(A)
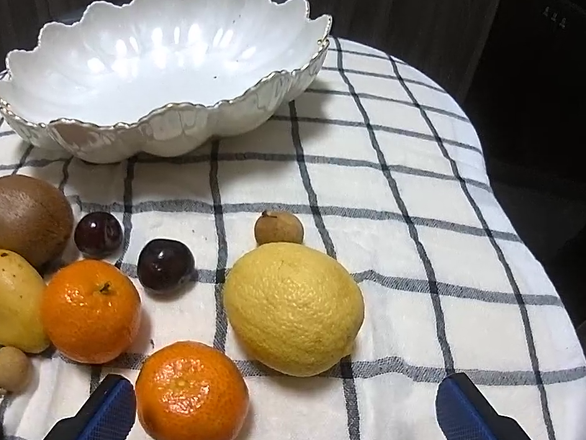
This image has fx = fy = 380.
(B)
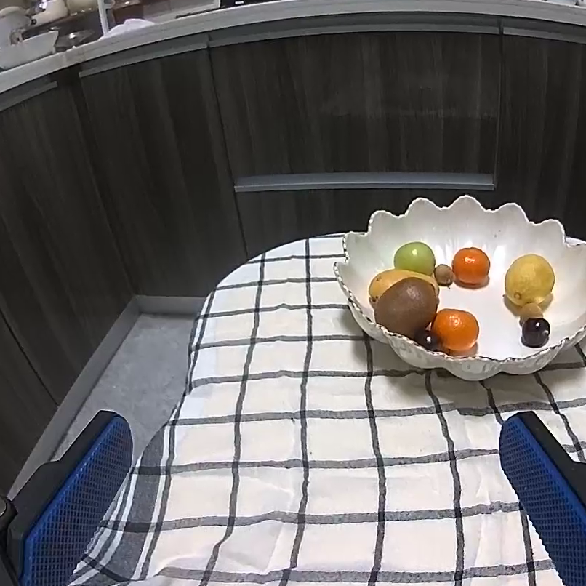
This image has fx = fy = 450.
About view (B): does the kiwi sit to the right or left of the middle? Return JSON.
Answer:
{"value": "right"}
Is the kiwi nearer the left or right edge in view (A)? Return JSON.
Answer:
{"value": "left"}
